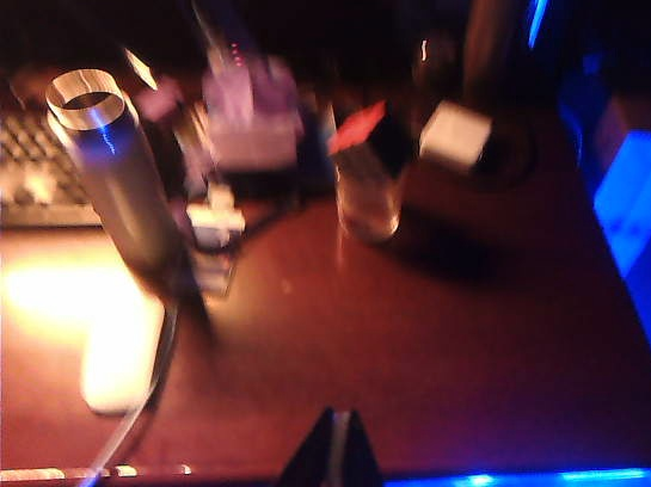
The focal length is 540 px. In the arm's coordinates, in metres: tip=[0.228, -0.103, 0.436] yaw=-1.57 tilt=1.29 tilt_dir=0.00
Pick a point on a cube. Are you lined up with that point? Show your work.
Cube: at (372, 142)
Where the gripper would land if lowered straight down: below the image
Error right in the image ≈ -0.013 m
Error up in the image ≈ 0.378 m
Image right, in the arm's axes = (cos(yaw), sin(yaw)) = (cos(-1.57), sin(-1.57)) = (0.001, -1.000)
Image up, in the arm's axes = (-sin(yaw), cos(yaw)) = (1.000, 0.001)
Move = error right · image right + error up · image up = -0.013 · (0.001, -1.000) + 0.378 · (1.000, 0.001) = (0.378, 0.013) m
Target = tip + move = (0.228, -0.103) + (0.378, 0.013) = (0.606, -0.090) m
Distance to move = √(0.378² + 0.013²) = 0.378 m
Lined up (within 0.02 m)? 0.378 ≥ 0.02, so no
